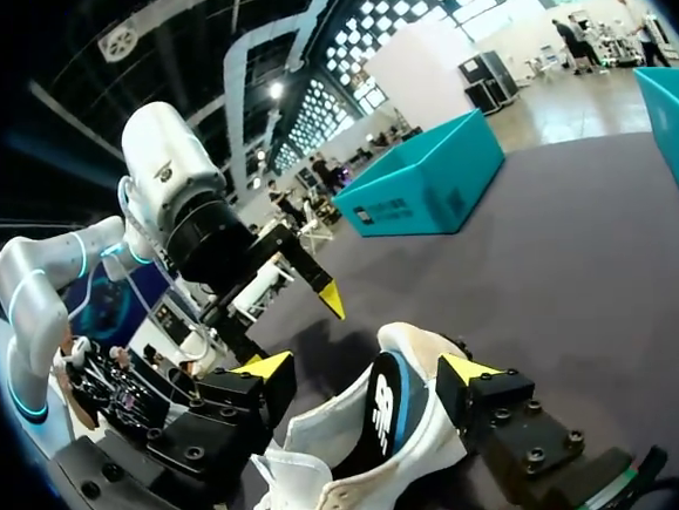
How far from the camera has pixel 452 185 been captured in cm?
39.0

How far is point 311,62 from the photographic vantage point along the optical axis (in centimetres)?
586.4

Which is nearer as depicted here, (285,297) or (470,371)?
(470,371)

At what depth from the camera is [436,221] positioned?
1.367 ft

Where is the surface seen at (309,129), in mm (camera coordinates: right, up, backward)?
(-1069, 4051, -7243)

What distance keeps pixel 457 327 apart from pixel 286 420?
0.294m

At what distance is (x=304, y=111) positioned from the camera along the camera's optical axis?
698.5 centimetres

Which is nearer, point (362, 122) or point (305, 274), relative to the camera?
point (305, 274)

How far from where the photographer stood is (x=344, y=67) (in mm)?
5493

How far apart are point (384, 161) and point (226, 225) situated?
680 mm

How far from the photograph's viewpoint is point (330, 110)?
668.0 cm

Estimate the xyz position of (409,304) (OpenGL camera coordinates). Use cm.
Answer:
(10.3, -7.3, -34.9)

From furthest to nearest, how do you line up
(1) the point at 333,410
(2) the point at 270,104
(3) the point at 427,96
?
(2) the point at 270,104
(3) the point at 427,96
(1) the point at 333,410

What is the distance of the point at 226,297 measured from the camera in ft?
0.746

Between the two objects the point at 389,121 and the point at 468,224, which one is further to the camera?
the point at 389,121

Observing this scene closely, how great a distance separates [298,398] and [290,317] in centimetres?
30.6

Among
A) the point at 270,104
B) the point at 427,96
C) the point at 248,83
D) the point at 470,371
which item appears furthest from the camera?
the point at 270,104

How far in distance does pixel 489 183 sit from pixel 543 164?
13.3 cm

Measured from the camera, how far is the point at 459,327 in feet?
0.826

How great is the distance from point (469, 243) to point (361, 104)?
7.189 metres

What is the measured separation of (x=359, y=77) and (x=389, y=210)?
22.758 feet

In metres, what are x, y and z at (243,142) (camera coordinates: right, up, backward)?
(-3.050, 3.478, -6.704)

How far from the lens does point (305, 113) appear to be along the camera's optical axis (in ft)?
22.927
